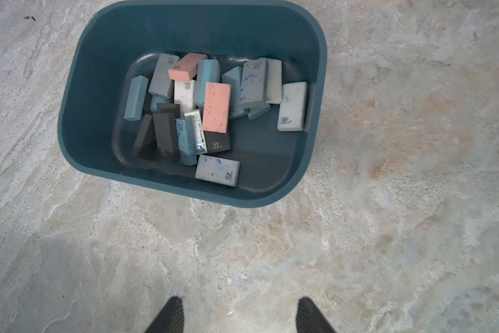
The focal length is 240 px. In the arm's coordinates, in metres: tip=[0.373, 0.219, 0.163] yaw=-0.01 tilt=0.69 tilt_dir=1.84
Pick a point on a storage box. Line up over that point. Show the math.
Storage box: at (93, 110)
Where the gripper would land: (275, 259)
Offset right in the picture ≈ -0.193 m
Offset up in the picture ≈ 0.145 m
Picture right, in the arm's axes = (cos(yaw), sin(yaw)) = (cos(-0.01), sin(-0.01)) = (1.000, -0.010)
Picture up, in the arm's axes = (-sin(yaw), cos(yaw)) = (0.010, 1.000)
Move = offset right · picture right + offset up · picture up = -0.193 · (1.000, -0.010) + 0.145 · (0.010, 1.000) = (-0.192, 0.147) m
New position = tip + move = (0.373, 0.219) + (-0.192, 0.147) = (0.181, 0.366) m
Length of the move = √((-0.192)² + 0.147²) = 0.242 m
Lined up before moving (within 0.02 m)? 0.242 ≥ 0.02, so no
